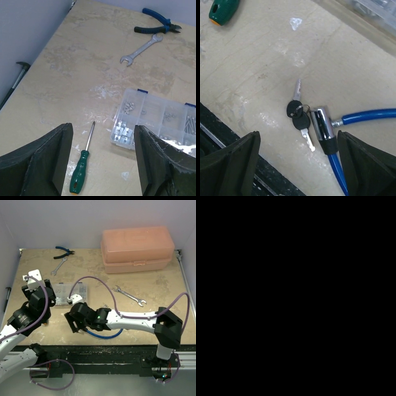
Query: Say whether the arm needs to shift left or right to align with the green screwdriver seen at <79, 171>.
Result: left
